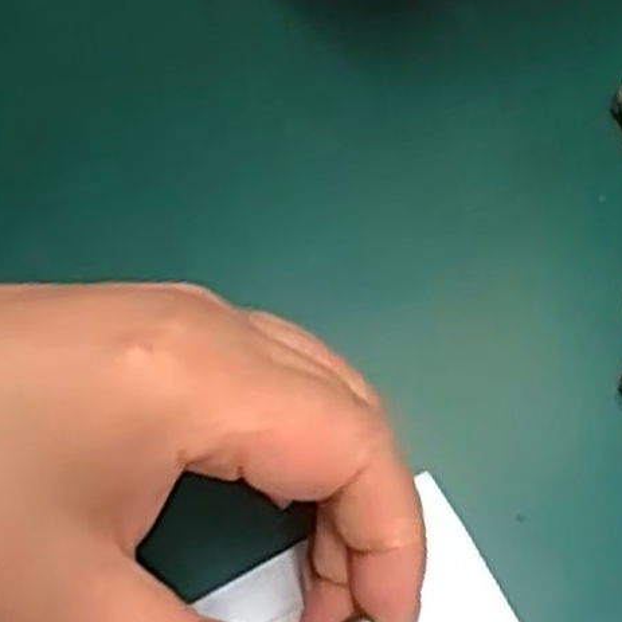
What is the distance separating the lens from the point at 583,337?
28.9 cm

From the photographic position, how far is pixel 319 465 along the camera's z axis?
0.204m

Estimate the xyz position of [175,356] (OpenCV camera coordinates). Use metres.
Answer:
(-0.024, 0.008, 0.200)

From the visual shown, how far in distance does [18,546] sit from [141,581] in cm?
2.4

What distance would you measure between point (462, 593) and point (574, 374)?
6.8cm

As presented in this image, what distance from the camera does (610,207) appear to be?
0.305 metres

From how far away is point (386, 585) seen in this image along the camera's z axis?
0.706ft

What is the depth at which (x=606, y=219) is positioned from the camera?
11.95 inches

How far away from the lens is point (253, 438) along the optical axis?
199 mm

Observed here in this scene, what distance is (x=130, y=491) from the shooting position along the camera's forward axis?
0.201m

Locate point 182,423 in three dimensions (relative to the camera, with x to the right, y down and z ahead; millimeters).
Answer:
(-22, 19, 198)

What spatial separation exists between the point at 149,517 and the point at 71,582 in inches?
0.66

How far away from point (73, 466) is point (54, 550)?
1.5 centimetres

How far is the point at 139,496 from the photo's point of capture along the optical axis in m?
0.203

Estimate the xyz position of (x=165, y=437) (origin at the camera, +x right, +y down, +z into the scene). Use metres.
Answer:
(-0.025, 0.022, 0.198)

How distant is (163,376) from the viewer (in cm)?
19.9
